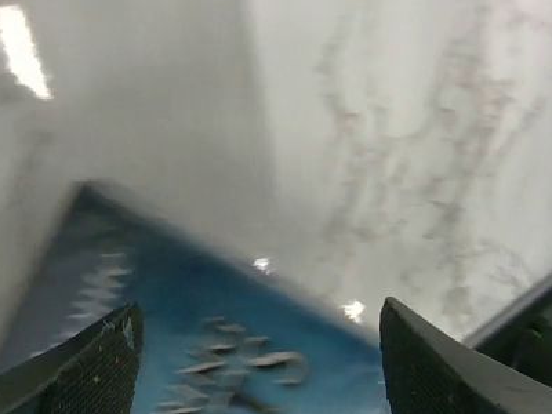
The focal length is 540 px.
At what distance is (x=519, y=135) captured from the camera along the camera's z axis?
13.18 inches

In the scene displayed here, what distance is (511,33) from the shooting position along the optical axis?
0.292 m

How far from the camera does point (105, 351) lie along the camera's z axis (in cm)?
11.4

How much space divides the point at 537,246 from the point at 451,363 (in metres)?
0.354

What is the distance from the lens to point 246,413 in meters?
0.164

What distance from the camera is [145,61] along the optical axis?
0.170 m

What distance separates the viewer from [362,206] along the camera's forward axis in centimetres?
26.2

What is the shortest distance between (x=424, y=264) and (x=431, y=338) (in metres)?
0.210

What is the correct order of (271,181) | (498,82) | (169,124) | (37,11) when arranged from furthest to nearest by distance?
(498,82) → (271,181) → (169,124) → (37,11)

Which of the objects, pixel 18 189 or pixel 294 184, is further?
pixel 294 184

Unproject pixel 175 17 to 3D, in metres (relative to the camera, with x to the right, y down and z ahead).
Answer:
(-0.031, -0.059, 0.172)

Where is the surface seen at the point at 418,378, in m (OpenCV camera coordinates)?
(0.029, 0.036, 0.110)

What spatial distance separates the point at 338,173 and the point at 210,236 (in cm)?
6.8

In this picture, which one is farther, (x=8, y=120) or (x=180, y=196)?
(x=180, y=196)

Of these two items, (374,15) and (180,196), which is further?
(374,15)

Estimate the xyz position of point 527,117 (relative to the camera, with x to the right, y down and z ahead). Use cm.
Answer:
(15.2, -5.3, 33.3)

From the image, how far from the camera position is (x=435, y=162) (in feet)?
0.942

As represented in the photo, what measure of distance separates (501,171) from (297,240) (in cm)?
16.5

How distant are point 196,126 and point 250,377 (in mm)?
87

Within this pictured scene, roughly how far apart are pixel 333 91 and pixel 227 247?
7.7 centimetres

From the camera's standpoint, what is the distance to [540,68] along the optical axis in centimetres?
32.2

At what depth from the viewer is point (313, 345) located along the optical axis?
6.48 inches

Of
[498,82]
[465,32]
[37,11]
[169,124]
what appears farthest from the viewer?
[498,82]
